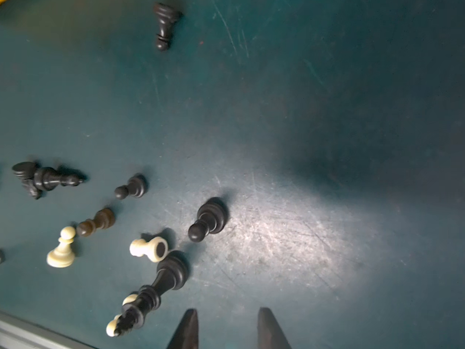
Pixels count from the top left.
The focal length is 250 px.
If the black pawn @ 135,187 is pushed straight away from the dark pawn @ 211,217, which way does the black pawn @ 135,187 slide in the image, left or right?
left
Suppose the image were accidentally flipped horizontally. Would the dark pawn @ 211,217 then show up to the left or right of the black pawn @ 135,187?
left
